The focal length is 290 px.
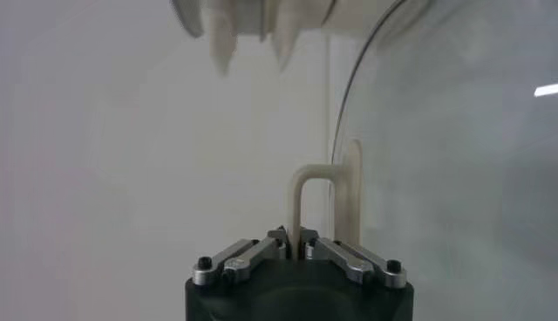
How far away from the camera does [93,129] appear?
1.800 ft

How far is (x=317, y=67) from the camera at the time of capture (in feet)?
1.86

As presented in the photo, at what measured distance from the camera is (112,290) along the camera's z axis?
569 millimetres

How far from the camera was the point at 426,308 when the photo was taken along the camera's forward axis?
26.7 centimetres

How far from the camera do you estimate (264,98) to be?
565mm

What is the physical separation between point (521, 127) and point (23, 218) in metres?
0.76

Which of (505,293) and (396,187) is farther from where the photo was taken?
(396,187)

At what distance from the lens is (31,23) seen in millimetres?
527

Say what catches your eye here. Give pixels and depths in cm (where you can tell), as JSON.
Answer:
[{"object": "glass", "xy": [435, 175]}, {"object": "handle", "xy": [314, 188], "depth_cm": 58.1}]

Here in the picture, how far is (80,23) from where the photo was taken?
53.2cm

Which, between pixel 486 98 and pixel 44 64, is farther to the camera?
pixel 44 64

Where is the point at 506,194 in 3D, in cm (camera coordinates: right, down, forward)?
(14.5, 2.1, 18.1)

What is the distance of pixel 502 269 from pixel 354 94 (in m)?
0.31

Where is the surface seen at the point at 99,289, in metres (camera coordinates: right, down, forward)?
(-0.361, 0.254, 0.567)

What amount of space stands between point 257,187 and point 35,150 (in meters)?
0.43

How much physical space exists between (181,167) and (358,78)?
36.5cm

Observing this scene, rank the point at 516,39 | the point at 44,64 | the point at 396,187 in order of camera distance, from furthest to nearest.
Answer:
the point at 44,64, the point at 396,187, the point at 516,39

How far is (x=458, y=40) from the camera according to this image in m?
0.22
